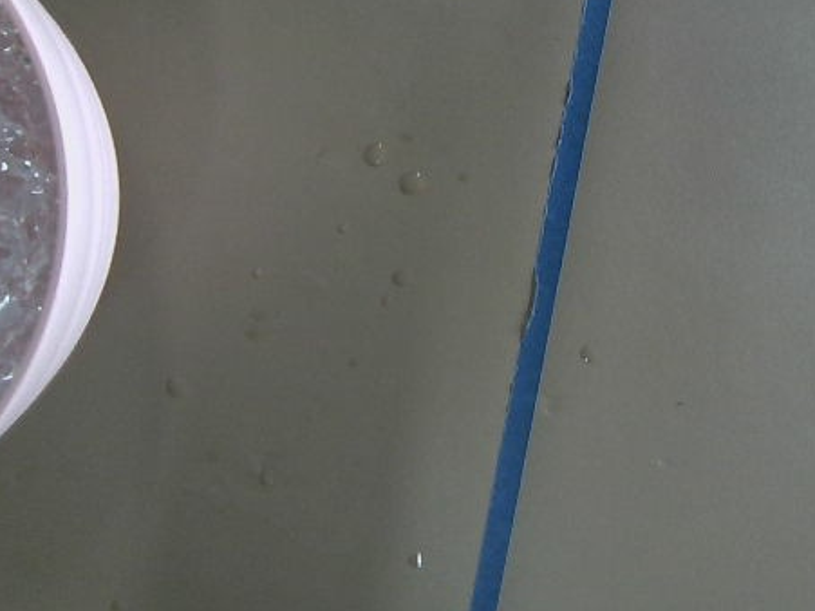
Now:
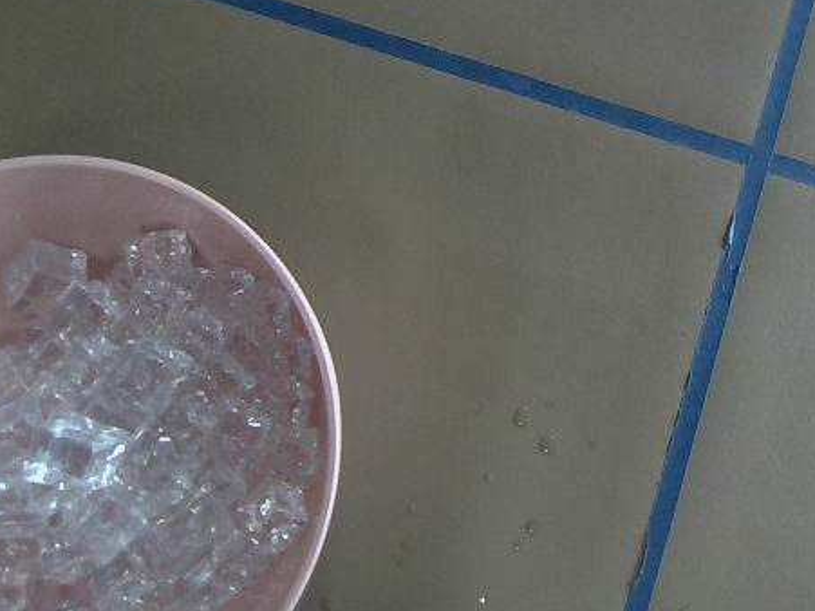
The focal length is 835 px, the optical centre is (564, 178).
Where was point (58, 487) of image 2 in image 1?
out of view
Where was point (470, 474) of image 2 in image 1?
[321, 226]
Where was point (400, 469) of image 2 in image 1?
[237, 228]
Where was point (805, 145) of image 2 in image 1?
out of view
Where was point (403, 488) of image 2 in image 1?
[244, 250]
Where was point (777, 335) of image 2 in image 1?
[672, 28]
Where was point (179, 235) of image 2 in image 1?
out of view
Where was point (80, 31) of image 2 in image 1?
out of view
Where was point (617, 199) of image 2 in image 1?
out of view
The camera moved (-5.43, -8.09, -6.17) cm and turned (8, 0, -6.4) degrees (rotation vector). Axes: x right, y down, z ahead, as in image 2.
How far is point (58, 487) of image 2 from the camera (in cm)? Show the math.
Match in image 1: out of view, so can't triangulate
Estimated depth ~ 30.7 cm
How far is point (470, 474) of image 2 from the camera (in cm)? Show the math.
Match in image 1: (321, 226)
Lens distortion: small
Corrected for the turn = (321, 226) rotated by (-8, 0, 6.4) degrees = (307, 316)
Shift in x = 307 - 470 = -163 px
Pixels from centre = 307 - 564 = -257 px
Depth = (focal length * move right - pixels from centre * move ahead) / shift = (835 * (-5.43) - (-257) * (-6.17)) / (-163) = (-4534.05 - 1585.69) / (-163) = -6119.74 / (-163) = 37.5 cm
